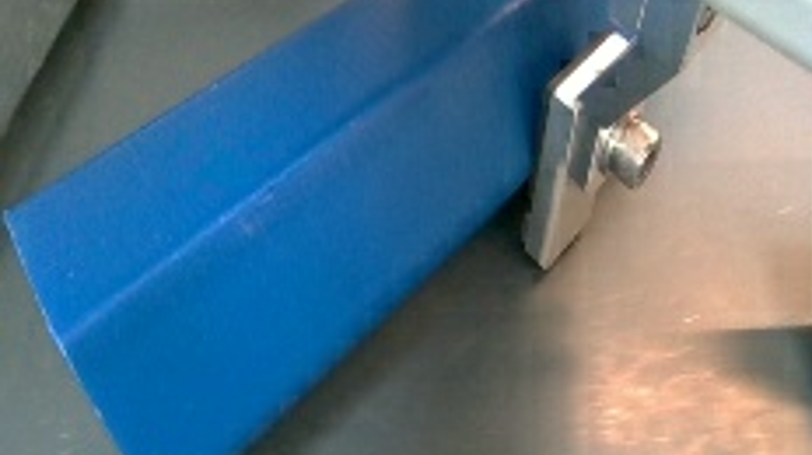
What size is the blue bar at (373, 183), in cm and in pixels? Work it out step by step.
Actual span ~ 11.2 cm
Edge pixels: (76, 372), (558, 67)
Span in pixels = sqrt((558 - 76)**2 + (372 - 67)**2) = 570 px
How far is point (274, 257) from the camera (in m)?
0.102
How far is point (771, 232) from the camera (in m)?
0.146
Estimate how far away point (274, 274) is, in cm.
10.3
